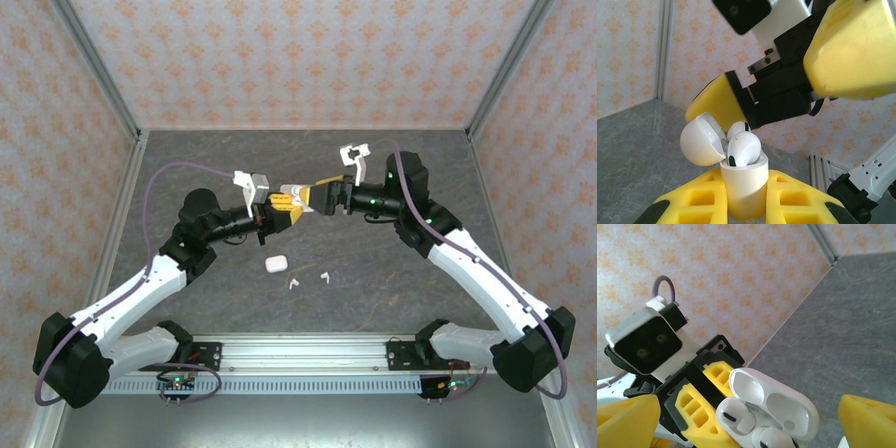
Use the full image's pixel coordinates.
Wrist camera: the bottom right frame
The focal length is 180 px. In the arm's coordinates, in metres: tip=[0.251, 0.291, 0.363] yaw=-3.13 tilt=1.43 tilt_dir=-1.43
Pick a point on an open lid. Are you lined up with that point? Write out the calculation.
Open lid: at (783, 404)
Going straight down, the gripper lands at: (767, 414)
Error right in the picture ≈ 0.011 m
Error up in the picture ≈ 0.002 m
Picture right, in the arm's axes = (cos(yaw), sin(yaw)) = (cos(-3.13), sin(-3.13)) = (-1.000, -0.012)
Picture up, in the arm's axes = (-sin(yaw), cos(yaw)) = (0.012, -1.000)
Move = error right × picture right + error up × picture up = 0.011 × (-1.000, -0.012) + 0.002 × (0.012, -1.000) = (-0.011, -0.002) m
Target = tip + move = (0.251, 0.291) + (-0.011, -0.002) = (0.240, 0.289) m
Distance to move = √((-0.011)² + (-0.002)²) = 0.011 m
Lined up (within 0.02 m)? 0.011 < 0.02, so yes
